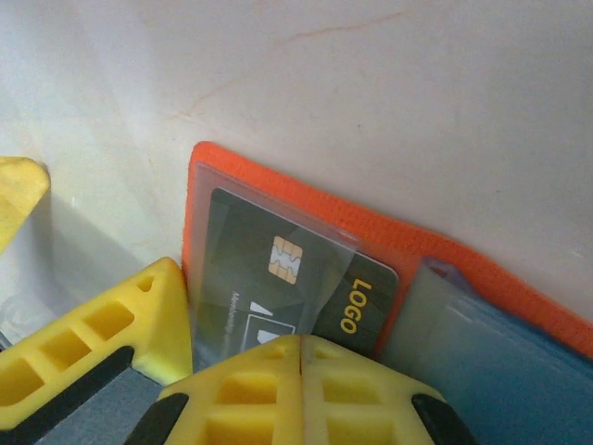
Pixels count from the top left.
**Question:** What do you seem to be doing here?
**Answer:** Handling a card in a card holder

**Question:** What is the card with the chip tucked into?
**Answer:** A clear plastic pocket

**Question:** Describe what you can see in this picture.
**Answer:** Yellow gripper fingers are over a dark card with a chip and the word LOGO, partly inside a clear pocket of an open orange holder on a pale, marked surface.

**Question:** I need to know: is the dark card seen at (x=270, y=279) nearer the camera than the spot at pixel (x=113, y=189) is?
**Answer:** Yes.

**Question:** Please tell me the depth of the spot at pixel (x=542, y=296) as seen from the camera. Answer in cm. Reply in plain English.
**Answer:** Approximately 6.8 cm.

